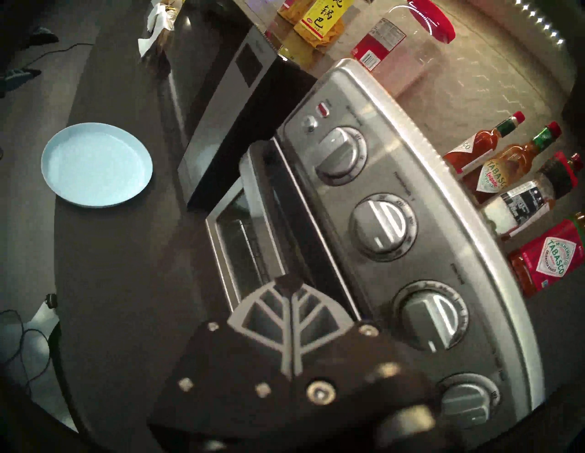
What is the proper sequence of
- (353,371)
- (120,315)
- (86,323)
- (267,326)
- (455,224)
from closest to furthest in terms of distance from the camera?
(353,371)
(267,326)
(455,224)
(86,323)
(120,315)

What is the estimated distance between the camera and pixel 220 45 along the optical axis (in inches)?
11.75

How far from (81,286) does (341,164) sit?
345 millimetres

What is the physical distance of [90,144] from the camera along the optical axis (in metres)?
0.335

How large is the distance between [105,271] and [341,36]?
652 mm

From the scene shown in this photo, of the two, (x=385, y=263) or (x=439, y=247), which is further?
(x=385, y=263)

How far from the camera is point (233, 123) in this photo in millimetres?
275

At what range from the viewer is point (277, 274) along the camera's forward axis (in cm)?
16.7

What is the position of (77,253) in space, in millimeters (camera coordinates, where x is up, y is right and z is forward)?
(-45, -290, 258)

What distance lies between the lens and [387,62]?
381mm

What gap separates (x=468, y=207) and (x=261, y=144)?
0.627ft

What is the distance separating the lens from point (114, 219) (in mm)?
315

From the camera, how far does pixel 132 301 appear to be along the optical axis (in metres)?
0.277

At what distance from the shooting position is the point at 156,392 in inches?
9.25

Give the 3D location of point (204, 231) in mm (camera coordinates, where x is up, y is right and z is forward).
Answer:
(-18, -158, 406)

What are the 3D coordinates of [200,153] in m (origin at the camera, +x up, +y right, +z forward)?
(0.109, -0.141, 0.343)

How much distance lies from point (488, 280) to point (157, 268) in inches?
15.10

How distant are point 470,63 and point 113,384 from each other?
81.5cm

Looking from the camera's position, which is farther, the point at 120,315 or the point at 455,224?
the point at 120,315

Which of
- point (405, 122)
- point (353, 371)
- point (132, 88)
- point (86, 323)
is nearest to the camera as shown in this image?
point (353, 371)

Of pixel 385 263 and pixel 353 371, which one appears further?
pixel 385 263

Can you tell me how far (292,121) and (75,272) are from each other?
334 millimetres

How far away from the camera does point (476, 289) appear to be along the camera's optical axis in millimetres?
120
